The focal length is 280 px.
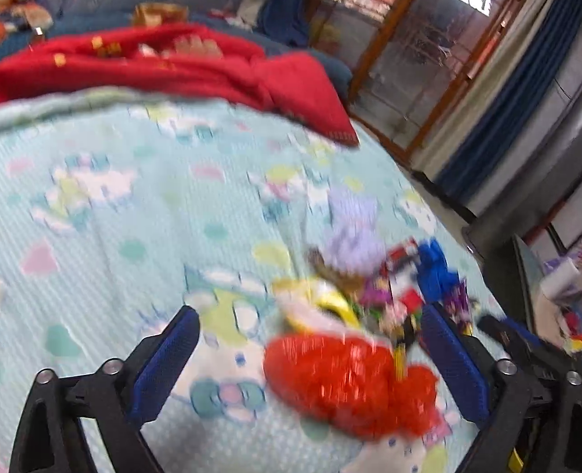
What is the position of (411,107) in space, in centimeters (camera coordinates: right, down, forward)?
(103.1, -112.7, 207.0)

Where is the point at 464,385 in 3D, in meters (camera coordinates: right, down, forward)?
(0.055, 0.049, 0.068)

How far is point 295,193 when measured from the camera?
0.296 meters

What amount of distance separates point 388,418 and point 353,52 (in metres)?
2.685

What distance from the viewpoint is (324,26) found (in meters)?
2.092

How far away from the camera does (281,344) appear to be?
13.3cm

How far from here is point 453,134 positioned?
1.705 meters

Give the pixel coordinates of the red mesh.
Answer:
(348, 386)

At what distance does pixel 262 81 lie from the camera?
402 mm

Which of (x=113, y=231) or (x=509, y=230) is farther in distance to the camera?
(x=509, y=230)

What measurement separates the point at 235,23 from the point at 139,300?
2.380 m

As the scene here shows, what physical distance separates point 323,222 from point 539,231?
2064mm

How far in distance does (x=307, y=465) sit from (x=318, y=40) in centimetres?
290.8

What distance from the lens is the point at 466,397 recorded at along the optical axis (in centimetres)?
6.5

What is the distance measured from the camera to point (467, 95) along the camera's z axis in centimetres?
149.0

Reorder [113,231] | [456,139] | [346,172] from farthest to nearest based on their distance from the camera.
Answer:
[456,139], [346,172], [113,231]

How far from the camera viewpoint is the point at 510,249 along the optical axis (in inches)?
42.24

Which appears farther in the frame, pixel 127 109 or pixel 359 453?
pixel 127 109
